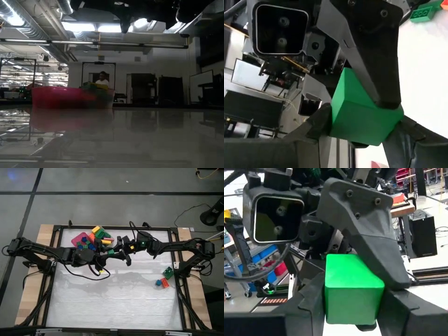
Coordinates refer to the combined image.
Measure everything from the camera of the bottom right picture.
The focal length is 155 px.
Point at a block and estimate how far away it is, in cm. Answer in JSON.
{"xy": [350, 286], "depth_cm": 7.8}
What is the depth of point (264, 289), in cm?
73.6
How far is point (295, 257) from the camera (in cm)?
64.1
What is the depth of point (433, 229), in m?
2.11
